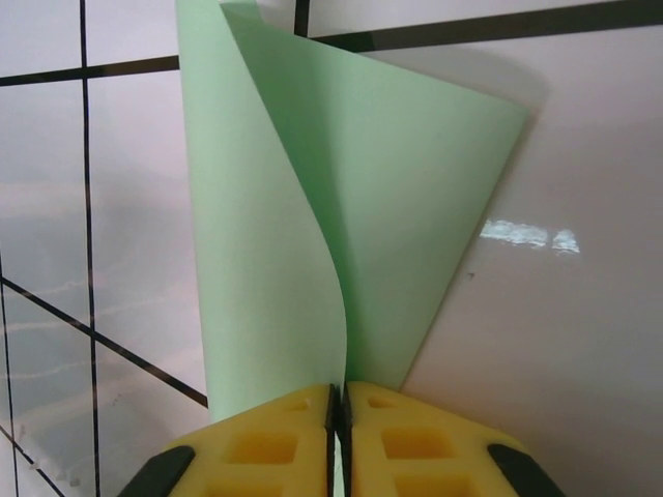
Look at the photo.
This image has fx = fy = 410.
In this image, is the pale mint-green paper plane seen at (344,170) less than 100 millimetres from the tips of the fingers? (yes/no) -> Yes
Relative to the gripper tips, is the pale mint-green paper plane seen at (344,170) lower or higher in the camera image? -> Higher
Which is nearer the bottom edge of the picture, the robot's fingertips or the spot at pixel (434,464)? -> The spot at pixel (434,464)
